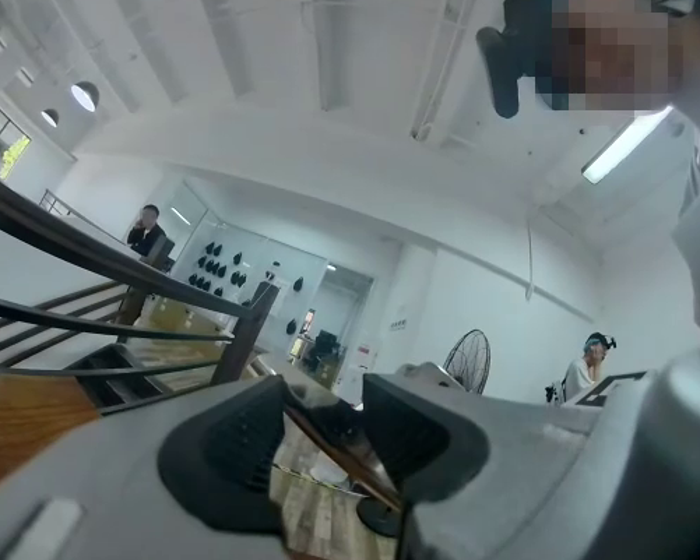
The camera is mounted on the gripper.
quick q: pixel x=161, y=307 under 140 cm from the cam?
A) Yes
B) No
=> B)
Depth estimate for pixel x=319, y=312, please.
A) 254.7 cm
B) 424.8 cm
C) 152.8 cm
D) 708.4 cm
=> B)
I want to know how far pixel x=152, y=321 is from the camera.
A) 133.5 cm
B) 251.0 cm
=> B)
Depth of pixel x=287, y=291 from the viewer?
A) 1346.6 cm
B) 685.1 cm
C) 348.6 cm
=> C)
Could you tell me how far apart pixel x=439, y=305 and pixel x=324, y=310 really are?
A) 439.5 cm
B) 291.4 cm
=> B)
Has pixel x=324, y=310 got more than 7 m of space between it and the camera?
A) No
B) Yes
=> A)
